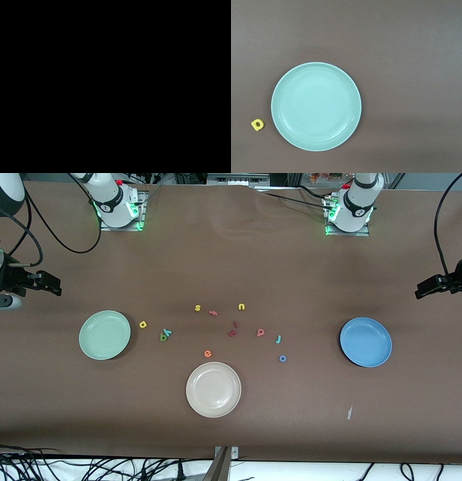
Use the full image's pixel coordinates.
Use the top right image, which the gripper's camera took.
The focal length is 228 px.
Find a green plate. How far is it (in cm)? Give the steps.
Pixel: (316, 106)
Opposite edges: (271, 106), (361, 106)
Apparent span = 361 − 271 = 90 px
Physical span ≈ 19.9 cm
Distance = focal length × physical span / apparent span = 228 × 19.9 / 90 = 50.4 cm
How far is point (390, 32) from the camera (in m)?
0.491
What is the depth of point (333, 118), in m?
0.524
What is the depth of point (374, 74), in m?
0.509
